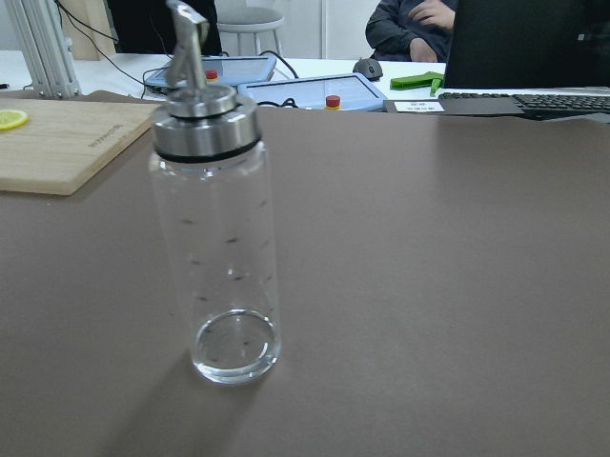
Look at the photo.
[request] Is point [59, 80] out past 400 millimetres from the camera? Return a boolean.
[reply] True
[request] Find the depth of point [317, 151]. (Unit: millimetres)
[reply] 548 millimetres.
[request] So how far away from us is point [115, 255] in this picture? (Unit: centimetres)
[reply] 38 centimetres.
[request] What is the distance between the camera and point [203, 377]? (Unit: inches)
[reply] 11 inches.
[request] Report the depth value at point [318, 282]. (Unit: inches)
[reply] 14 inches.
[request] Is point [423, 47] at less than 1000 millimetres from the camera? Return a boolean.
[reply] False
